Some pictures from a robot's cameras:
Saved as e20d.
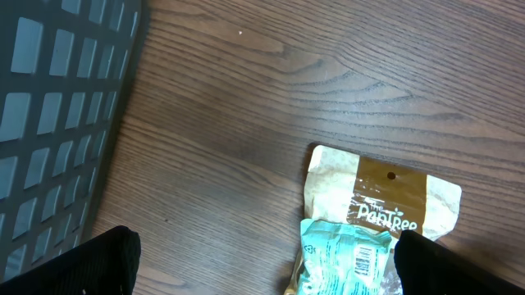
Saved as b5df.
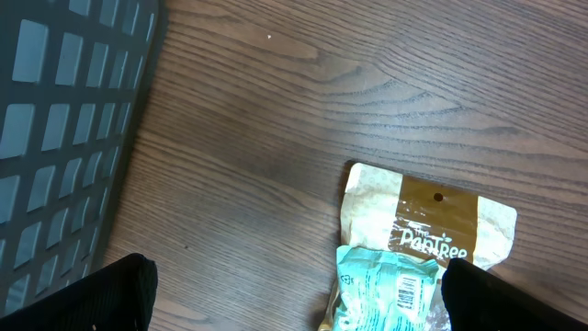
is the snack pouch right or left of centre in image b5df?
right
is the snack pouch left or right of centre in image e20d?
right
